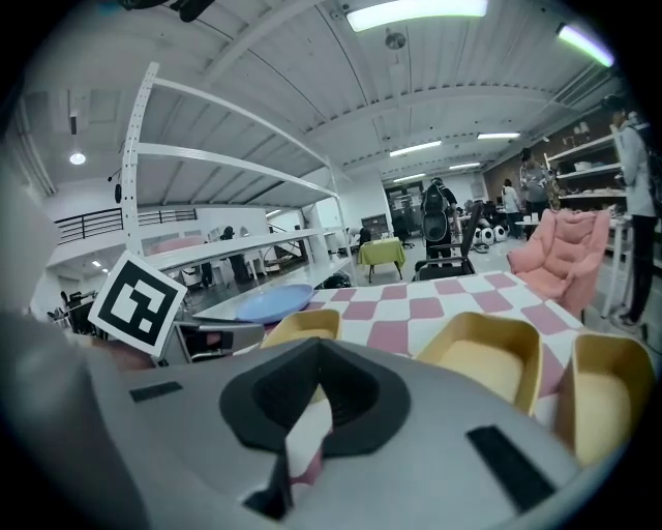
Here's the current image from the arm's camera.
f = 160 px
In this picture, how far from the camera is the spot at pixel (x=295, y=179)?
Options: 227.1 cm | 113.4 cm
113.4 cm

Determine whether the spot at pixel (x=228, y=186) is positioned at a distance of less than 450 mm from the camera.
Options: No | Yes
No

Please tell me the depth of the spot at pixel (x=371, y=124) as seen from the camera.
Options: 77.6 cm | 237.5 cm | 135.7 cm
237.5 cm

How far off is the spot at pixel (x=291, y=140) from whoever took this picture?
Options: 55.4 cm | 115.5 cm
115.5 cm

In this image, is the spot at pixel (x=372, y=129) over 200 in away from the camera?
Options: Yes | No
No

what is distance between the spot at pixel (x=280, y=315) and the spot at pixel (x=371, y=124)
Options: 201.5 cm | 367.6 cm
367.6 cm

